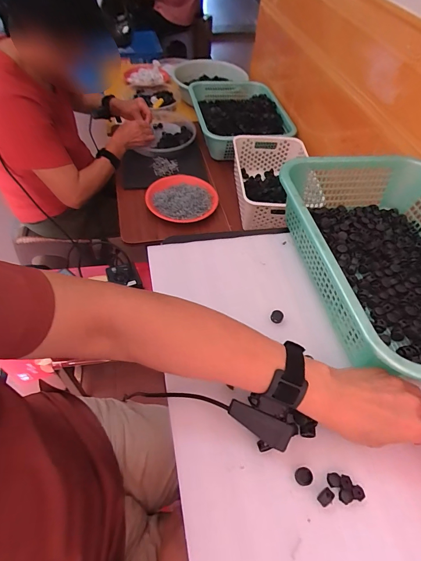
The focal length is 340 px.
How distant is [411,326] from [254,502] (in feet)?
1.015

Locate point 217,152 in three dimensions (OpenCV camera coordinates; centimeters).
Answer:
(2.3, -41.2, 107.9)

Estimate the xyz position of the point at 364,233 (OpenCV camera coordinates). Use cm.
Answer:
(27.1, -8.3, 58.9)

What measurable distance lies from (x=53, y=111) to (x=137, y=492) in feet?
3.147

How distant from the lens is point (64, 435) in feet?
1.389

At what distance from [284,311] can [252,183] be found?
0.614 meters

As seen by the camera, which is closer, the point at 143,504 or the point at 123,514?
the point at 123,514

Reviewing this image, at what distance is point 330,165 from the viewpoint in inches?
22.82

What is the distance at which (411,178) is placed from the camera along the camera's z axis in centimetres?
60.5

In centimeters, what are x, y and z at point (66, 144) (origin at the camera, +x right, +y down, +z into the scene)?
(-42.4, -40.2, 98.8)

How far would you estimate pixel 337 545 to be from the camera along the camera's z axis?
1.064 ft

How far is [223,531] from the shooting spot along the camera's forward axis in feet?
1.086

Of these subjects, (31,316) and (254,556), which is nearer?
(31,316)

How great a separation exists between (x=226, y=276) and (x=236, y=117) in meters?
0.838

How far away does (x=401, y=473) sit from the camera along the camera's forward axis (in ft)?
1.178

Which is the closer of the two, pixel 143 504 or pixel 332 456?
pixel 332 456

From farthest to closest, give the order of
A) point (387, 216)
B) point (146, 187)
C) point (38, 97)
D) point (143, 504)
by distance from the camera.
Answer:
1. point (146, 187)
2. point (38, 97)
3. point (387, 216)
4. point (143, 504)

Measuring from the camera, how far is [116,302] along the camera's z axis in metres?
0.312

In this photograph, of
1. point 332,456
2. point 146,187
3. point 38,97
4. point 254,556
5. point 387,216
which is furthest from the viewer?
point 146,187

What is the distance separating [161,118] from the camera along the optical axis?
124.6 centimetres

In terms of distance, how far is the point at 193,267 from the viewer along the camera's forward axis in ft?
1.791

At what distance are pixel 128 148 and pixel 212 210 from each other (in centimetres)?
35.2

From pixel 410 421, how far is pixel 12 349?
370 mm
